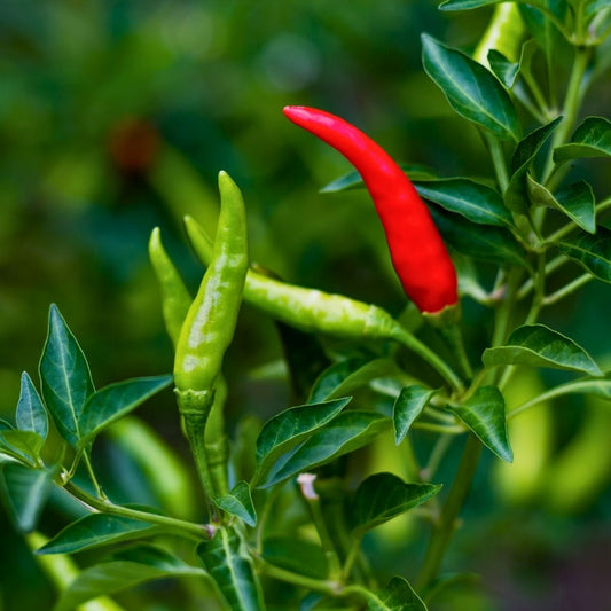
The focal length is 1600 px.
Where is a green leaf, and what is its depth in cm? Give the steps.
Position in the image: (64, 377)
Opposite edges: (54, 304), (72, 445)
Size in pixels = √((72 - 54)² + (445 - 304)²) = 142 px
Actual size ≈ 3.0 cm
Depth = focal length · actual size / size in pixels = 1600 · 3.0 / 142 = 33.8 cm
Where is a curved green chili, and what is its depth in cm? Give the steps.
Position in the image: (320, 308)
Opposite edges: (189, 240), (460, 382)
Size in pixels = √((460 - 189)² + (382 - 240)²) = 306 px
Actual size ≈ 6.7 cm
Depth = focal length · actual size / size in pixels = 1600 · 6.7 / 306 = 35.0 cm
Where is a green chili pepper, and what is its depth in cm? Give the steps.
Position in the image: (212, 341)
Opposite edges: (212, 519), (229, 179)
Size in pixels = √((229 - 212)² + (519 - 179)²) = 340 px
Actual size ≈ 7.1 cm
Depth = focal length · actual size / size in pixels = 1600 · 7.1 / 340 = 33.4 cm
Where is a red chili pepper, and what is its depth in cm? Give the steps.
Position in the image: (391, 210)
Opposite edges: (315, 109), (453, 304)
Size in pixels = √((453 - 315)² + (304 - 109)²) = 239 px
Actual size ≈ 5.2 cm
Depth = focal length · actual size / size in pixels = 1600 · 5.2 / 239 = 34.8 cm
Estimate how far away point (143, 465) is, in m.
0.458
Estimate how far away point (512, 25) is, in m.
0.379
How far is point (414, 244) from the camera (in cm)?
34.8
